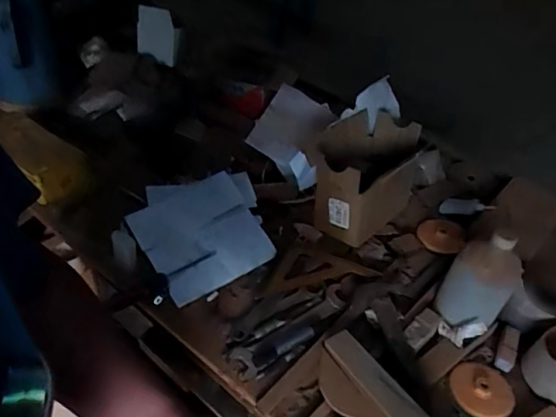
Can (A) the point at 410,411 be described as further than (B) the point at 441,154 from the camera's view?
No

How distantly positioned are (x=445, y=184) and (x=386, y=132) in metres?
0.181

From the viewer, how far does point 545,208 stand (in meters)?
0.935

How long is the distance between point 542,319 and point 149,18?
1.075 meters

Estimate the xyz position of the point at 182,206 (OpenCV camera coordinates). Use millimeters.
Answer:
(-186, -4, 959)

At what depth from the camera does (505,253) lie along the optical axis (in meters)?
0.732

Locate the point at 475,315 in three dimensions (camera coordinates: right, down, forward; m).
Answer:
(0.322, 0.175, 0.804)

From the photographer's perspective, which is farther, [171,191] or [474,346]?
[171,191]

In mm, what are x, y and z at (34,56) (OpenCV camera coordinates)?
(-523, -325, 1061)

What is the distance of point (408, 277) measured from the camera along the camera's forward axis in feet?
2.900

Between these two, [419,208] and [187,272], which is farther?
[419,208]

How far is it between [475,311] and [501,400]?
0.138 metres

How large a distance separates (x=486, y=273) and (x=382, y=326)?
181mm

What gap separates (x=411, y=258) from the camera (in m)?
0.915

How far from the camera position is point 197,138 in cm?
115.7

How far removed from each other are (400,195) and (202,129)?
479mm

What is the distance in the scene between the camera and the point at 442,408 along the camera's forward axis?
2.365ft

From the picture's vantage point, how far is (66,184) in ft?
2.851

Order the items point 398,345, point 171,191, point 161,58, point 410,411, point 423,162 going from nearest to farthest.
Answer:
point 410,411 < point 398,345 < point 171,191 < point 423,162 < point 161,58

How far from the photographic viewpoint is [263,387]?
733mm

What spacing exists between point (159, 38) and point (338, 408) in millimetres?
961

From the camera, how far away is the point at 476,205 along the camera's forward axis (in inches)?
38.92

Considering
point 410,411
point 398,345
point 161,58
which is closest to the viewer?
point 410,411
